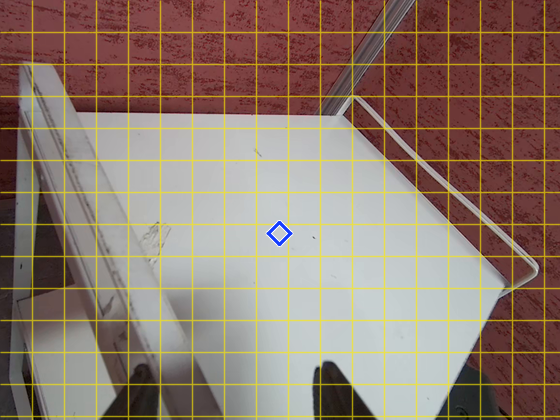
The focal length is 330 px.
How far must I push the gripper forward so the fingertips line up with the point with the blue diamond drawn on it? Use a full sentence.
The along-axis distance from the fingertips to the point with the blue diamond drawn on it works out to 9.0 cm.
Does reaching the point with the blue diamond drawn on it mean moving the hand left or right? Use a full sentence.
Compared with the jaws, the point with the blue diamond drawn on it is off to the right.
